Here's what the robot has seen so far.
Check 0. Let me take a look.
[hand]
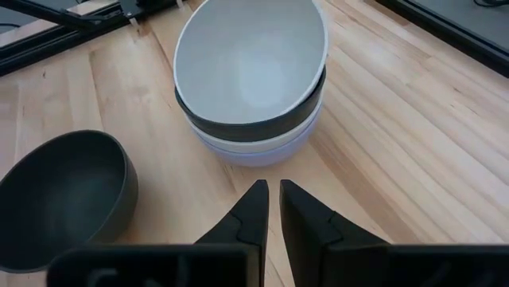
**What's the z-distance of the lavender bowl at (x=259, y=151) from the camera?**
24.0 cm.

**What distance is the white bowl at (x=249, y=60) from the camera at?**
28.9 cm.

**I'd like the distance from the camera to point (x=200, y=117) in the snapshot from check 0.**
22.1 cm.

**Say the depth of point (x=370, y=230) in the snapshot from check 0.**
26.1 cm.

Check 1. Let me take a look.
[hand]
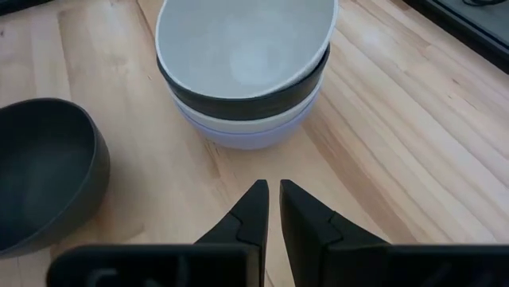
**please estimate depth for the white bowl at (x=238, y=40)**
25.9 cm.

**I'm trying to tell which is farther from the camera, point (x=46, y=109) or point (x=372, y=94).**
Point (x=372, y=94).

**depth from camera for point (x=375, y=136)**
29.2 cm.

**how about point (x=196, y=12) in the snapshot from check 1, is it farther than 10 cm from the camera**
Yes.

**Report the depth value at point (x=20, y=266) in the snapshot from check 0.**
23.0 cm.

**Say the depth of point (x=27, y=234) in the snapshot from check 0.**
27.0 cm.

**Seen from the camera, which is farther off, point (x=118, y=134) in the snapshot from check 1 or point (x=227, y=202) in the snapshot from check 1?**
Point (x=118, y=134) in the snapshot from check 1.

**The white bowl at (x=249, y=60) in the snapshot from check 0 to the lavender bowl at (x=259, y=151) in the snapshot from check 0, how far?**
11.3 cm.

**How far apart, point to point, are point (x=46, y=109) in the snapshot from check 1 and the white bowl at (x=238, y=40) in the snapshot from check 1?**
20.5 cm.

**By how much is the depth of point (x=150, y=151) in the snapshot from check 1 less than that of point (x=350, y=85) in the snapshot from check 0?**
6.8 cm.

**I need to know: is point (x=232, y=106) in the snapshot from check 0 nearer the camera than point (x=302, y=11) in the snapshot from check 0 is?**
No.

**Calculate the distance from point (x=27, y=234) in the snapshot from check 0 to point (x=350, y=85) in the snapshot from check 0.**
42.8 cm.

